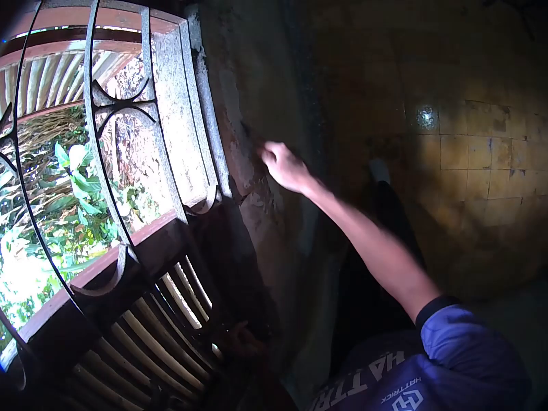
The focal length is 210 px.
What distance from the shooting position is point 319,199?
33.8cm

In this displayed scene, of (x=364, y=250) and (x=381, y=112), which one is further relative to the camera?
(x=381, y=112)

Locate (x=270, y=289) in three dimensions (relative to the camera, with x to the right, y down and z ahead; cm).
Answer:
(-0.9, 21.2, 50.6)

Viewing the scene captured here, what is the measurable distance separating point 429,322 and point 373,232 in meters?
0.17

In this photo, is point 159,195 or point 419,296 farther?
point 159,195

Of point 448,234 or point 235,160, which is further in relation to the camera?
point 448,234

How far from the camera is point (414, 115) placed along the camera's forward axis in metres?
0.83

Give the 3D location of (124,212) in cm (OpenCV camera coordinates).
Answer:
(-150.2, 6.7, 172.1)

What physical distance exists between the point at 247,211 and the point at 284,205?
21.3cm

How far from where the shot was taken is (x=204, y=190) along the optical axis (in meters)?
0.38

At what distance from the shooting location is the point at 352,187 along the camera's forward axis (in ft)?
3.52

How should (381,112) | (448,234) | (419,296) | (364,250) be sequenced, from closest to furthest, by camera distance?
1. (419,296)
2. (364,250)
3. (381,112)
4. (448,234)

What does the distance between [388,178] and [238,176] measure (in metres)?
0.90

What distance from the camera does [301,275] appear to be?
78.5 cm

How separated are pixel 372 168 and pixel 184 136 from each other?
95.0 centimetres

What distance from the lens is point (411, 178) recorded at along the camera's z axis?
3.197ft

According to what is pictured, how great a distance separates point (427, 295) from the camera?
21.9 cm

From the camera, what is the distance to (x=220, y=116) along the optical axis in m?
0.35

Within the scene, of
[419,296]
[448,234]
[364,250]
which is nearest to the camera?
[419,296]

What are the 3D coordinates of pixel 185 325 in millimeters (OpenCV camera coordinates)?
(-178, 234, 339)

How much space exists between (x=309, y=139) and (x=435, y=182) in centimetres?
77.8

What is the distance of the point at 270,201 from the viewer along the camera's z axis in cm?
55.2

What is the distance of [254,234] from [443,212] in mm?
1203
